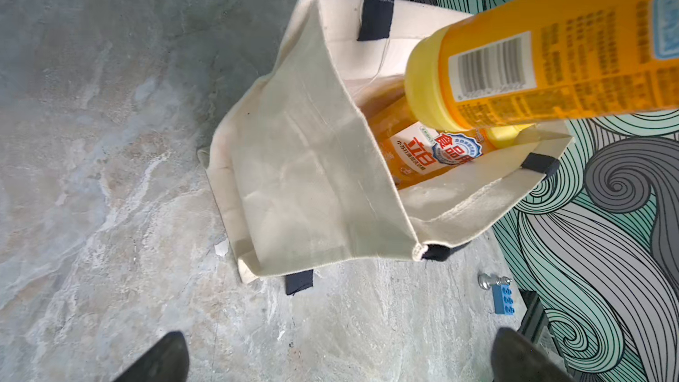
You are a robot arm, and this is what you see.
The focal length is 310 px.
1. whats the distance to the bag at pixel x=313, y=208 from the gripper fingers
Distance is 0.131 metres.
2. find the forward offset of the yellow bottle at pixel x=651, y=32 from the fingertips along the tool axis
0.047 metres more.
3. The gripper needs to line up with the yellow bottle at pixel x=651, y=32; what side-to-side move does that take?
Best guess: 0.104 metres right.
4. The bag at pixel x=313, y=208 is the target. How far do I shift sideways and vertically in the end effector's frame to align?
You'd move 0.019 metres left and 0.039 metres down.
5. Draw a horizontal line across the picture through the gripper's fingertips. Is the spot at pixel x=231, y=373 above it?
No.
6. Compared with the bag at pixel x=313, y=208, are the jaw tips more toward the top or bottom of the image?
The jaw tips are closer to the bottom edge than the bag at pixel x=313, y=208.
